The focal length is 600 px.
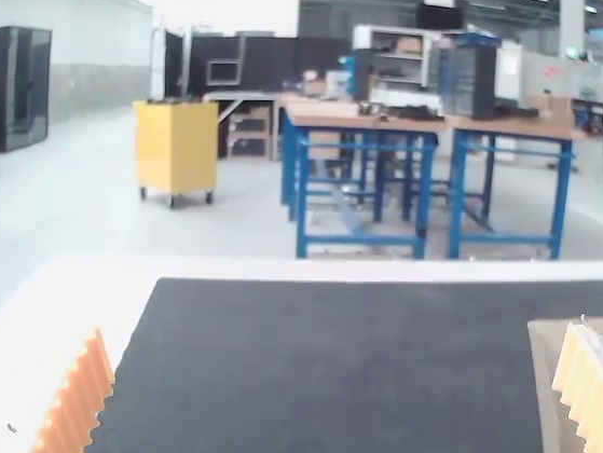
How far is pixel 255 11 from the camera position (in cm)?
799.5

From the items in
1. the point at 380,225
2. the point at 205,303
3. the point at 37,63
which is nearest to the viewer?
the point at 205,303

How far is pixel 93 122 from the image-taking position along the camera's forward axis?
876.4cm

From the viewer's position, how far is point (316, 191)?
4.667m

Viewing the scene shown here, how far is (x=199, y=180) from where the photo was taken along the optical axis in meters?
5.106

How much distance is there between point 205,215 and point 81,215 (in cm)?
104.8

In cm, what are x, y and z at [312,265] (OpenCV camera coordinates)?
(2.0, 7.4, 112.6)

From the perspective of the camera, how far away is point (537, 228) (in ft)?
13.955

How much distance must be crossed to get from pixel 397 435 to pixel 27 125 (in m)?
7.753

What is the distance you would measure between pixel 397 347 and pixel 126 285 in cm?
47.2

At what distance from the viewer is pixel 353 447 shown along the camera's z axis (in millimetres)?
555

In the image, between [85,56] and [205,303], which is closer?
[205,303]

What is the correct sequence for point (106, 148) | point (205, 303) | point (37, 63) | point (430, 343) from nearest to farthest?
1. point (430, 343)
2. point (205, 303)
3. point (37, 63)
4. point (106, 148)

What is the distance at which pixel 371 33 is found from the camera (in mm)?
5346

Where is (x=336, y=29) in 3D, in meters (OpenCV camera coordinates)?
(0.508, -3.089, 8.879)

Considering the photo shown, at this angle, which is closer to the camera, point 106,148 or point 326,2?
point 106,148

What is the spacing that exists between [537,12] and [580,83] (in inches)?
75.08

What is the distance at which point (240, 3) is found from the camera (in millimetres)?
7945

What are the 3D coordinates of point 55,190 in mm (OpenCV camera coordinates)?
(-2460, -369, 5422)

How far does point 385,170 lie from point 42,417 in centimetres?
446.9

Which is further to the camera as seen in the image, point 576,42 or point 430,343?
point 576,42

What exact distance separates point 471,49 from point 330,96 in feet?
6.925

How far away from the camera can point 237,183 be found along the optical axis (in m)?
6.073
